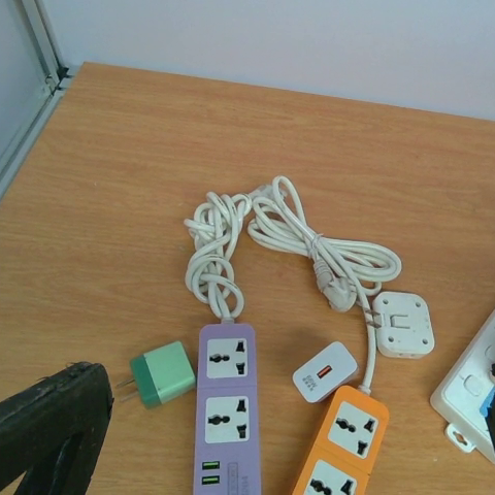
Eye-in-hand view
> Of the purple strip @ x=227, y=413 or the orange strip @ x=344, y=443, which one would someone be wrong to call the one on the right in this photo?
the purple strip
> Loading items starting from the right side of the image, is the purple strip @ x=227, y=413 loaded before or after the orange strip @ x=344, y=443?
after
